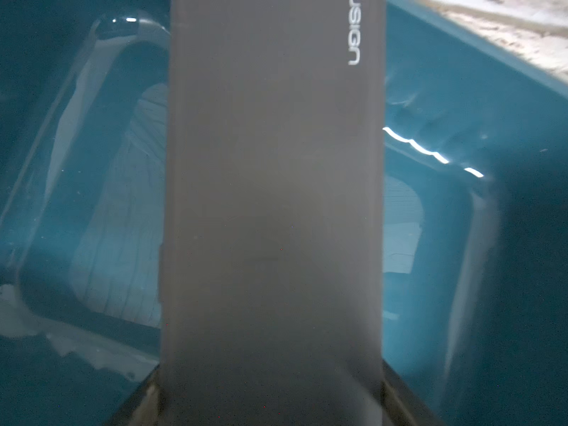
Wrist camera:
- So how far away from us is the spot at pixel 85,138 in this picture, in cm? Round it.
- 15 cm
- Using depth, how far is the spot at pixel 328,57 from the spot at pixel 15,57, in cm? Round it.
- 17 cm
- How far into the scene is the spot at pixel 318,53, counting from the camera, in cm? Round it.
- 8 cm
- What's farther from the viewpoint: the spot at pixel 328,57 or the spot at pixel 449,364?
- The spot at pixel 449,364
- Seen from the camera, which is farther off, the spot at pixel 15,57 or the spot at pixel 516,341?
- The spot at pixel 516,341
